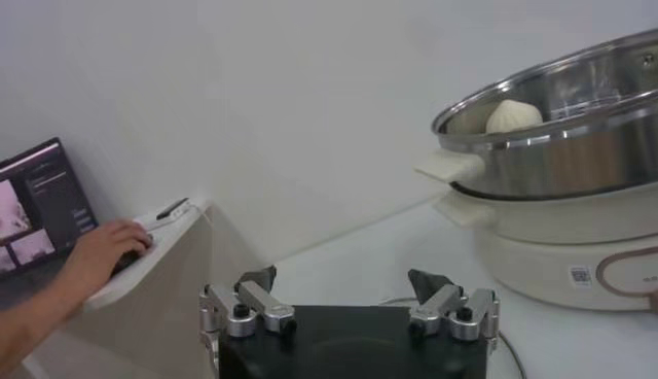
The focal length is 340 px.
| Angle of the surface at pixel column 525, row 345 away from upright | 90° |
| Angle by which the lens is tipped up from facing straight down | 72° |
